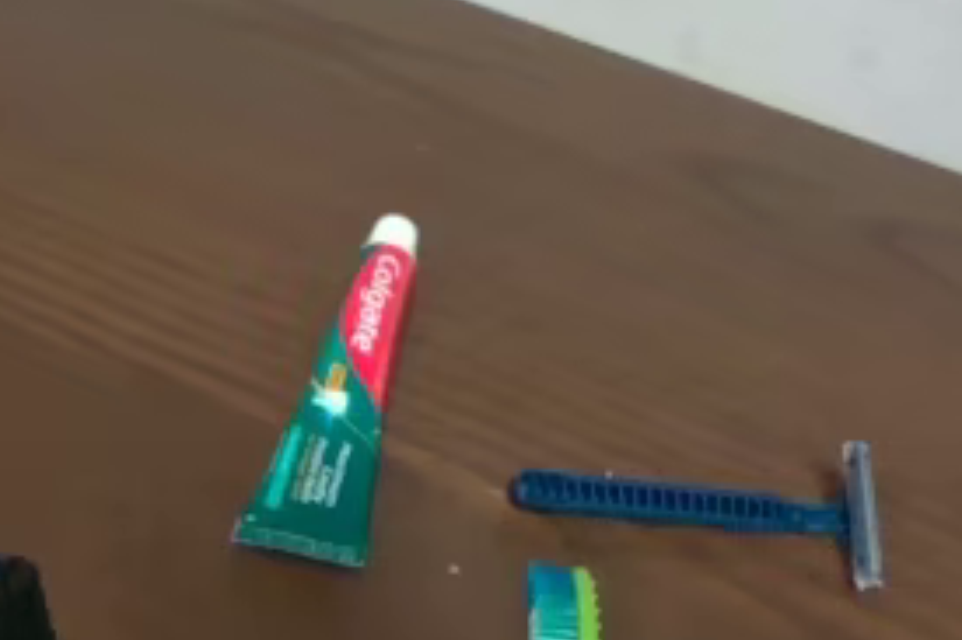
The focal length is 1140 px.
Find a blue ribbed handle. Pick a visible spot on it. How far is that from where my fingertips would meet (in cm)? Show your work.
Where the fingertips would meet: at (553, 608), depth ≈ 9.5 cm
Blue ribbed handle: at (543, 487), depth ≈ 33.3 cm
Forward = object depth - fingertip depth = 33.3 - 9.5 = 23.8 cm
Right of the fingertips ≈ -0.5 cm
Down from the fingertips ≈ 4.9 cm
Distance = √(forward² + right² + down²) = √(23.8² + (-0.5)² + 4.9²) = 24.3 cm
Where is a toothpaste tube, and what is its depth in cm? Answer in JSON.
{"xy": [302, 519], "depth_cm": 29.6}
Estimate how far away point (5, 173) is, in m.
0.40
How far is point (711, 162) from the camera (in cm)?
54.8
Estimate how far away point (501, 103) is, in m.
0.55
